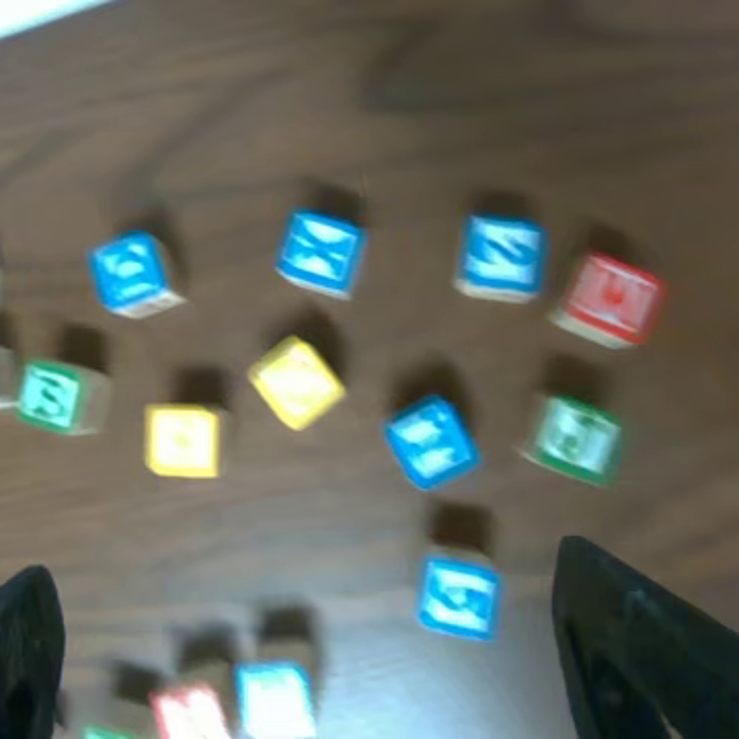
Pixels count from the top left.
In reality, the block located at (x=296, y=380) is 1.2 in wide.
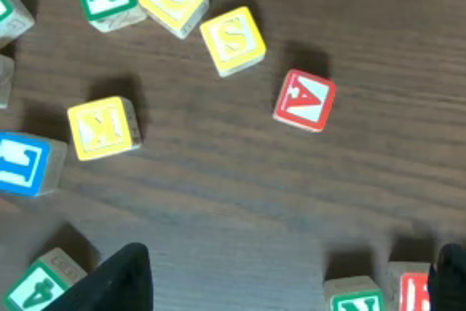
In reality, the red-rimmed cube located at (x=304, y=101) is 1.2 in wide.
